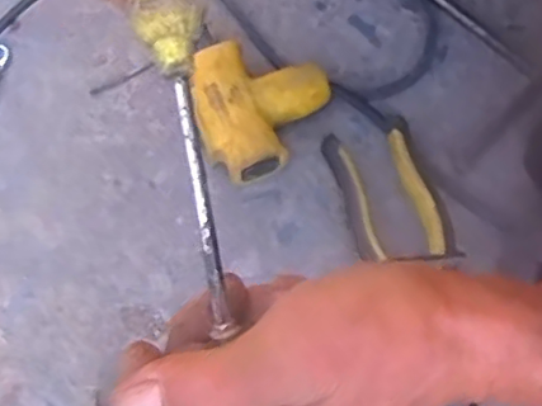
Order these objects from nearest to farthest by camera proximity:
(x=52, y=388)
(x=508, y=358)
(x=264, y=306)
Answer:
1. (x=508, y=358)
2. (x=264, y=306)
3. (x=52, y=388)

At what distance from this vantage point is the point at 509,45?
0.515 m

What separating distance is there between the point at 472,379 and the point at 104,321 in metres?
0.276

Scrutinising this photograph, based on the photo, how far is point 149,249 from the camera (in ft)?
1.578

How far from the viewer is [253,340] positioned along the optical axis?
227 mm

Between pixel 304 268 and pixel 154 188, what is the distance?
0.114 meters

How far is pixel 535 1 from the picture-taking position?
0.528 meters

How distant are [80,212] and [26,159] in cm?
5.2

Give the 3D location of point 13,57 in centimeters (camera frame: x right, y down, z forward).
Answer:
(-17.7, -10.0, 51.2)

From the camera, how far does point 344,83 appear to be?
0.506m

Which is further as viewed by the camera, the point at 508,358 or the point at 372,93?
the point at 372,93

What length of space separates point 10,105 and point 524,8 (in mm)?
361

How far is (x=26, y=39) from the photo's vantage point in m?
0.515

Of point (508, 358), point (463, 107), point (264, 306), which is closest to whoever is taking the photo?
point (508, 358)

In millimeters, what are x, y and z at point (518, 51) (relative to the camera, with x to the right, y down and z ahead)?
(168, -103, 512)

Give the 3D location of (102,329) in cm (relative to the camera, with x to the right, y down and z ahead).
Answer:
(-10.5, 7.9, 46.4)

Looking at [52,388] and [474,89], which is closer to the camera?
[52,388]

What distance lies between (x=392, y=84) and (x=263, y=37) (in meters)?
0.094

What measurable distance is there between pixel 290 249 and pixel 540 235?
0.494ft

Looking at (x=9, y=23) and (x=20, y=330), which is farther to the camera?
(x=9, y=23)

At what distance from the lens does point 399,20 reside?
1.728 ft

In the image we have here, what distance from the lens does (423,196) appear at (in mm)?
457

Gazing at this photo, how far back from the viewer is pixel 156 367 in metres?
0.229
